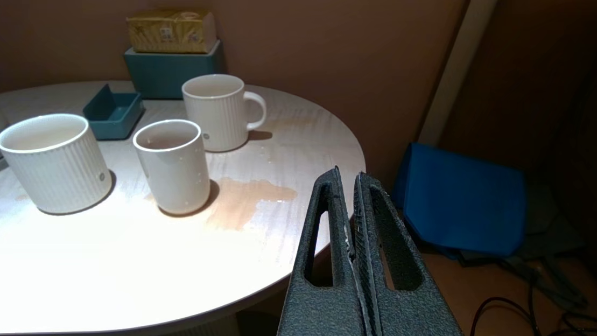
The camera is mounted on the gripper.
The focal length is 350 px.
### What is the depth value of the wider cup at (x=54, y=162)?
15.4 inches

### Now find how far the reddish puddle at (x=245, y=201) is from the wider cup at (x=54, y=162).
8.7 inches

### Along its longest axis, how long is the wider cup at (x=54, y=162)?
5.2 inches

### I'd like to know which is nearer the camera: the reddish puddle at (x=245, y=201) or the worktop at (x=140, y=258).
The worktop

